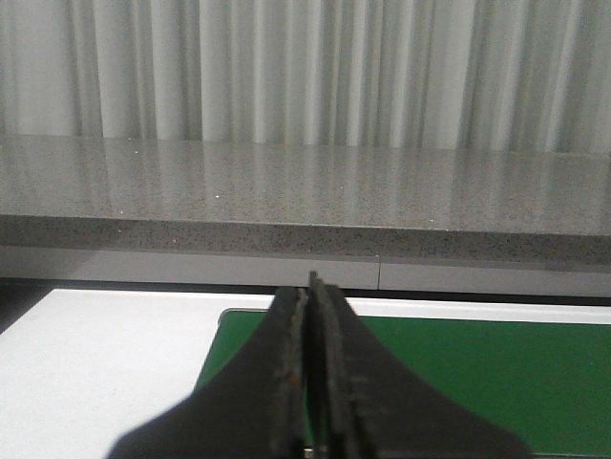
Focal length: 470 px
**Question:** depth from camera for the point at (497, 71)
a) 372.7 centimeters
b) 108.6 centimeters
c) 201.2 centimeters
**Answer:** b) 108.6 centimeters

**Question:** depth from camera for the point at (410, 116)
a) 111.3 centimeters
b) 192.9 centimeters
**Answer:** a) 111.3 centimeters

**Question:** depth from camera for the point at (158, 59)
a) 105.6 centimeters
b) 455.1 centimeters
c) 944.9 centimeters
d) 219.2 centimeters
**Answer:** a) 105.6 centimeters

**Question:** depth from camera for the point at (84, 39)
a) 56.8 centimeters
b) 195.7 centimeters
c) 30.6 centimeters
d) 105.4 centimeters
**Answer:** d) 105.4 centimeters

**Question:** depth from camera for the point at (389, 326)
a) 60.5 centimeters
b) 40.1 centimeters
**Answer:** b) 40.1 centimeters

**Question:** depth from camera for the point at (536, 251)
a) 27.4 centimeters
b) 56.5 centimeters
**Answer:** b) 56.5 centimeters

